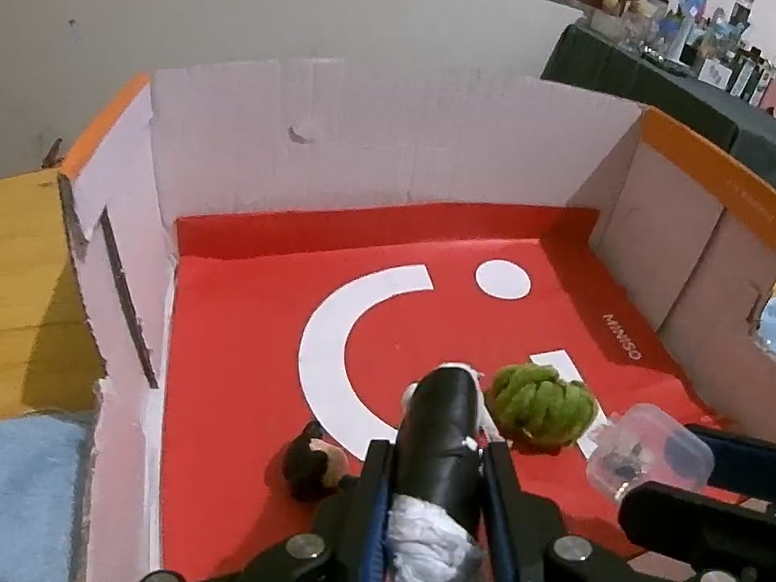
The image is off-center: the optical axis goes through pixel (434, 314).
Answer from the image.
Estimate where the green fuzzy ball is relative to the camera in 3D, returning x, y, z in metres with axes x right, y down, z forward.
Answer: (0.040, 0.029, 0.186)
